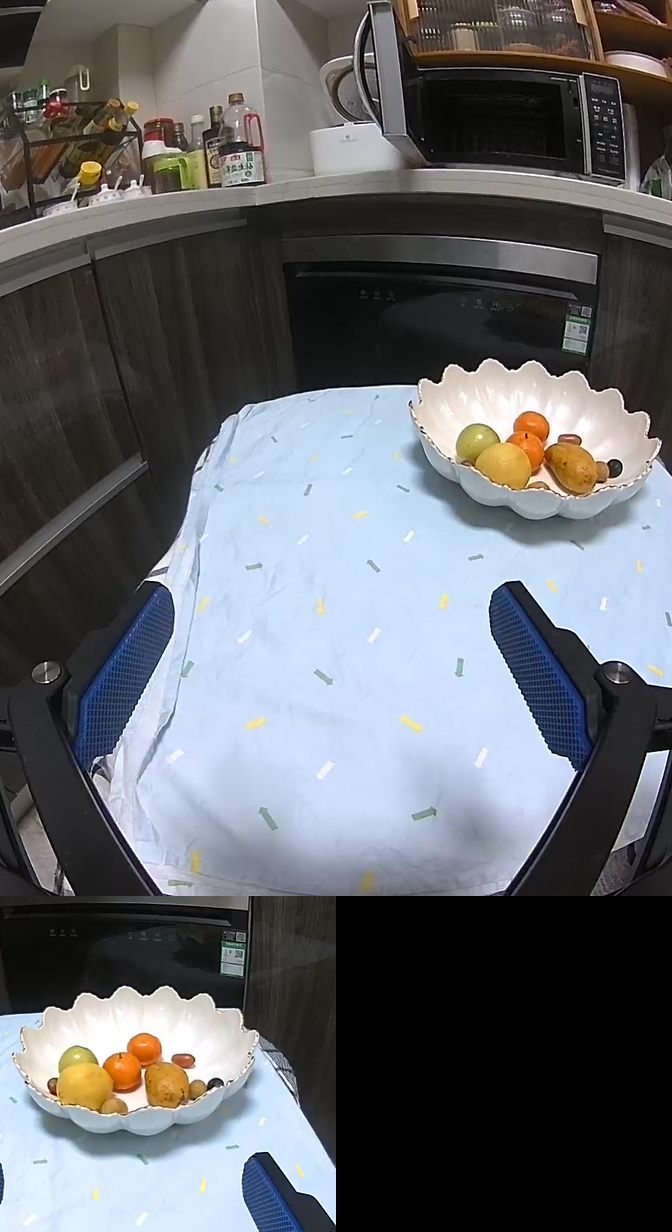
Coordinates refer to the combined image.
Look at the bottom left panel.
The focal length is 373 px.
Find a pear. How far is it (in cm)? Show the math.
Location: (167, 1084)
Edges: (145, 1088), (188, 1080)
Apparent span = √((188 − 145)² + (1088 − 1080)²) = 44 px
Real span ≈ 4.7 cm
Distance from the camera = focal length × real span / apparent span = 373 × 4.7 / 44 = 39.8 cm
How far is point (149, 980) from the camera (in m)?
0.727
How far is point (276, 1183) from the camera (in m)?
0.095
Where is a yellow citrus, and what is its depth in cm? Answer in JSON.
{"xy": [83, 1086], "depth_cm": 37.8}
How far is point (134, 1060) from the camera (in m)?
0.433
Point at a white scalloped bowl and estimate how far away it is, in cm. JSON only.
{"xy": [228, 1026], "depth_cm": 46.7}
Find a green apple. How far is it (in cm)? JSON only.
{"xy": [78, 1056], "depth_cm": 43.1}
